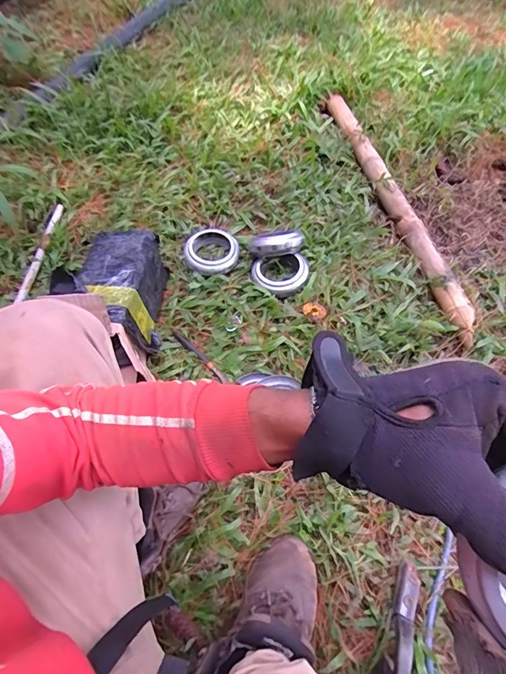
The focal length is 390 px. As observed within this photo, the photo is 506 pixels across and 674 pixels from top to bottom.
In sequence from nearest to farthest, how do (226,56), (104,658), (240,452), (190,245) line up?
(240,452)
(104,658)
(190,245)
(226,56)

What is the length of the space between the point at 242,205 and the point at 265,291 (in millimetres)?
320

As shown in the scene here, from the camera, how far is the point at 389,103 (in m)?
1.240

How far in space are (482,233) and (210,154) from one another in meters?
0.783

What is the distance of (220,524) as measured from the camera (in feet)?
2.155

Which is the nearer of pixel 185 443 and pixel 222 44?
pixel 185 443

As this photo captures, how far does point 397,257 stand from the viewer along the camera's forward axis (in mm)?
923

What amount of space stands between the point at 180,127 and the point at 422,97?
2.572 ft

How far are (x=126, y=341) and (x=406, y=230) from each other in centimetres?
70.9

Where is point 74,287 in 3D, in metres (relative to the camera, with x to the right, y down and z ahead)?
(-0.333, -0.093, 0.732)

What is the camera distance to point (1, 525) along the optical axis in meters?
0.332

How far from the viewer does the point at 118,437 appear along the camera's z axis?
0.305 m

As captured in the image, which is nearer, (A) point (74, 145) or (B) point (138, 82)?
(A) point (74, 145)

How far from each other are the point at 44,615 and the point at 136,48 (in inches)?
72.35

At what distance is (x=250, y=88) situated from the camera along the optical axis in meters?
1.338

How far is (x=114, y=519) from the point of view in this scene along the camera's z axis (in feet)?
1.449

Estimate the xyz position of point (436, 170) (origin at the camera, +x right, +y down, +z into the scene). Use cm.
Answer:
(53.0, -48.0, 113.1)

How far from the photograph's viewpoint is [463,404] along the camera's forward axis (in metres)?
0.212

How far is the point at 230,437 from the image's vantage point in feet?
0.892

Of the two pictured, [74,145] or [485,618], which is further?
[74,145]

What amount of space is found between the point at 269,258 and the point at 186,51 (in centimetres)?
107.9

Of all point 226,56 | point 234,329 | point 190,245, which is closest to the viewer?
point 234,329

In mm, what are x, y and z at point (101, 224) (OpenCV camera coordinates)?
(-407, -301, 1050)
